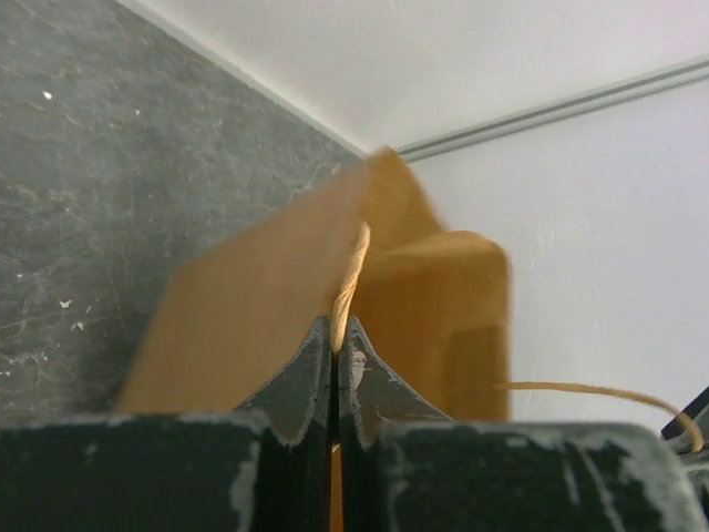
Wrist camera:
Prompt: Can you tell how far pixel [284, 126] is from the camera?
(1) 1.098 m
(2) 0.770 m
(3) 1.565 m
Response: 2

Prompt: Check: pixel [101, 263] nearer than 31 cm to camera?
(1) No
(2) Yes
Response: 1

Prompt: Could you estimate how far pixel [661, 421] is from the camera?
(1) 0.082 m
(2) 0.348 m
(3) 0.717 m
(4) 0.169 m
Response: 3

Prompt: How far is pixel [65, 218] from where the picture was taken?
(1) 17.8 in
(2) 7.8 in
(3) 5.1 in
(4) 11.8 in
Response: 1

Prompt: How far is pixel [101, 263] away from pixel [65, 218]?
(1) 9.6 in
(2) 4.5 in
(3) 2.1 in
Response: 3

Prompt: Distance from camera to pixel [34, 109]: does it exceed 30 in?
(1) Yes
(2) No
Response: 2

